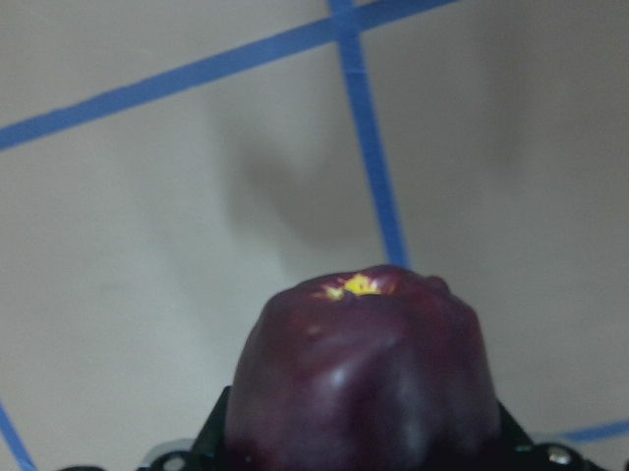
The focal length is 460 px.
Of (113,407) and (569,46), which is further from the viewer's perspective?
(113,407)

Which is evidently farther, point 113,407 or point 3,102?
point 113,407

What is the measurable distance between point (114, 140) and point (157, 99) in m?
0.028

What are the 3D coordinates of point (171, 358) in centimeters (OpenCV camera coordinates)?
(-7.6, 6.3, 23.8)

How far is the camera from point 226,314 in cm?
22.9

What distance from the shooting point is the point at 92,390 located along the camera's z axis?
0.246m

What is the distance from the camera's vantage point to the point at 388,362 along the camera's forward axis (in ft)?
0.384

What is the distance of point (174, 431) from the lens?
25.0 centimetres

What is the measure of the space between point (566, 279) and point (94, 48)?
0.773 feet

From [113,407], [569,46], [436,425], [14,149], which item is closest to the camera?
[436,425]

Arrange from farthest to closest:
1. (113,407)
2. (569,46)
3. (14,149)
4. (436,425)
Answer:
(113,407) > (14,149) > (569,46) > (436,425)

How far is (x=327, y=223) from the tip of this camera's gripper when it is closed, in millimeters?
82

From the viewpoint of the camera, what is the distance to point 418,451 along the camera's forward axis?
0.114 m

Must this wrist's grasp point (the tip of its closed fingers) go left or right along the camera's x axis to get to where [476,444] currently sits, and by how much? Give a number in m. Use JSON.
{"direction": "right", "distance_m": 0.029}

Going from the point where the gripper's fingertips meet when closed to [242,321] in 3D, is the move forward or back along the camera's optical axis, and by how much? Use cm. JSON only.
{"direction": "forward", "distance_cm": 6.9}

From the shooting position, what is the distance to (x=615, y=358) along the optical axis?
22.5 cm

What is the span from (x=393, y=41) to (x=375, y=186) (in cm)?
6.1

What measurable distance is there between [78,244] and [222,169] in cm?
8.2

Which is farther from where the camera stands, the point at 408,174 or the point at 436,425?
the point at 408,174

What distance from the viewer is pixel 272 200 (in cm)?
20.8

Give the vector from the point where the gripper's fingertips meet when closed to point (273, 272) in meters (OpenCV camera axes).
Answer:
(-0.033, -0.041, 0.060)

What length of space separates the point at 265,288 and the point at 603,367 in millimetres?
173

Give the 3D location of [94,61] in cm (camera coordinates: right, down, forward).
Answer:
(-9.6, -7.6, 19.6)

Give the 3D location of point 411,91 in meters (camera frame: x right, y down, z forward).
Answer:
(0.040, -0.062, 0.193)

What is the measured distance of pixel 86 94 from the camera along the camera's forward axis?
0.659 ft

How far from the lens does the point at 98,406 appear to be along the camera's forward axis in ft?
0.816

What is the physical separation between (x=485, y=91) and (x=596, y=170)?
0.200 feet
